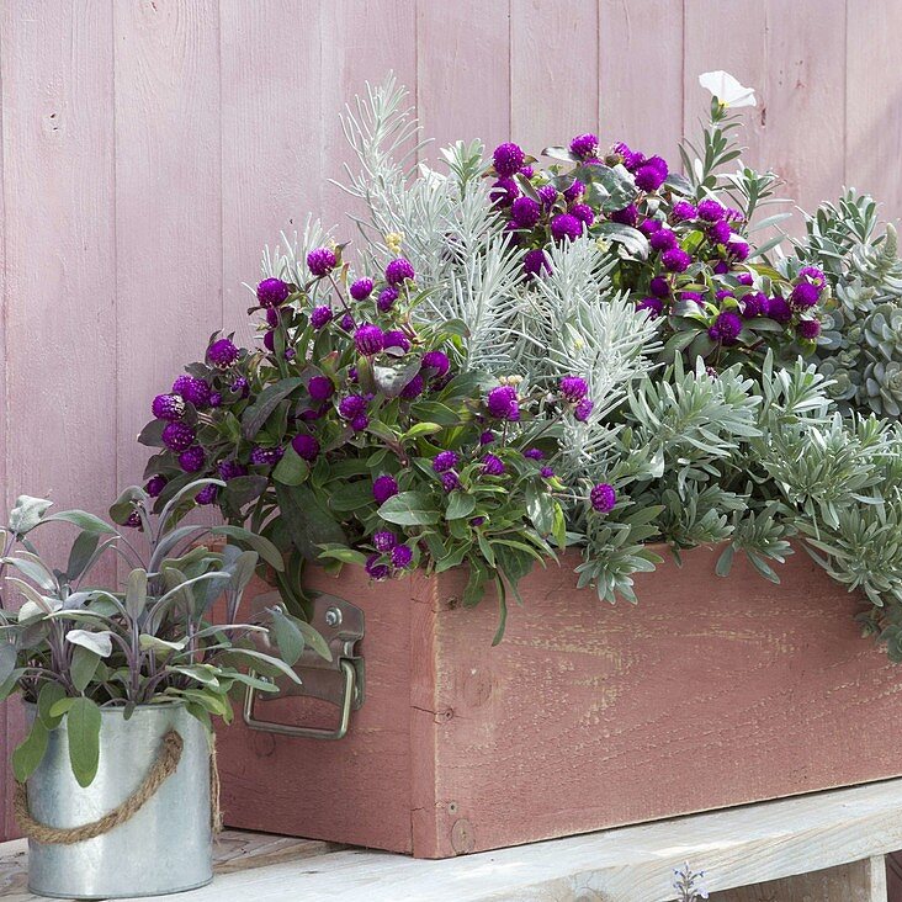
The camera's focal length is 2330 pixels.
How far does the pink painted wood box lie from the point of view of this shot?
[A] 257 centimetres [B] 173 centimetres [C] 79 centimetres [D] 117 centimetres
B
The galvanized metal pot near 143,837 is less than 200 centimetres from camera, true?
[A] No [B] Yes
B
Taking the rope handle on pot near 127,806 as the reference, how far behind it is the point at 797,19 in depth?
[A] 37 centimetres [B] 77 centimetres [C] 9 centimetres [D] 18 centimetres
B
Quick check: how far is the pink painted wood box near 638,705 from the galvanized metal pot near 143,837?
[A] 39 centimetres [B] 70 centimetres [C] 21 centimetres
A
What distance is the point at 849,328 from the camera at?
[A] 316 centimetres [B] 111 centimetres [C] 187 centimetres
C
